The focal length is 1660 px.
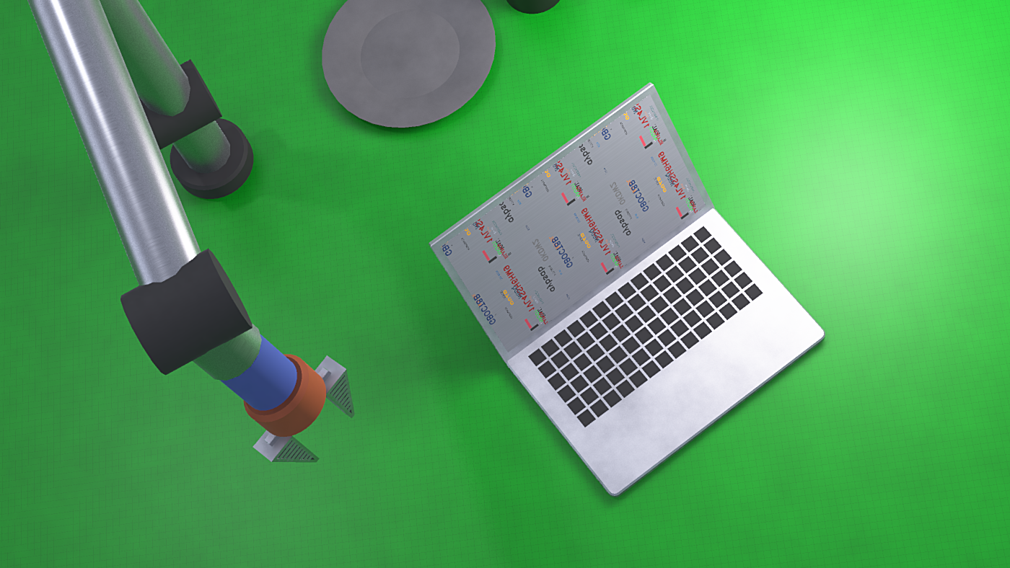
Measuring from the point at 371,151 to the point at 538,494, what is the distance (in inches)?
19.58

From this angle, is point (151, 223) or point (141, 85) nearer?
point (151, 223)

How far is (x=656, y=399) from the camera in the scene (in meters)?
1.91

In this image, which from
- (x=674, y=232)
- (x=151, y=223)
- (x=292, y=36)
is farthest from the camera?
(x=292, y=36)

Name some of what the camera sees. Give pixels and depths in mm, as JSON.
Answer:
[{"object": "plate", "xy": [407, 58], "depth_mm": 2128}]

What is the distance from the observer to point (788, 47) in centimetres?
206.6

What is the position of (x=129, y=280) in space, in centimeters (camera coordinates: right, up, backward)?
(-46.9, 0.4, -206.9)

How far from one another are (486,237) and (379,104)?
32.4cm

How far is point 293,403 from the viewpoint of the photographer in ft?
4.88

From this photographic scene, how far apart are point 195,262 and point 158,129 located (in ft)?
1.92

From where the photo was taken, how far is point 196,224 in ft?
6.84

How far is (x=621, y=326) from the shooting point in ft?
6.38

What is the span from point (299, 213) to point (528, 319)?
1.114ft

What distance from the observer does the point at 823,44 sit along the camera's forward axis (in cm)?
206.1

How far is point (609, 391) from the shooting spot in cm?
192.0

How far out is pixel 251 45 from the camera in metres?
2.17

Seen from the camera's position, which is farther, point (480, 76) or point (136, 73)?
point (480, 76)

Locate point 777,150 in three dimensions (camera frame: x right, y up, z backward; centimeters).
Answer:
(33.2, 16.3, -201.7)
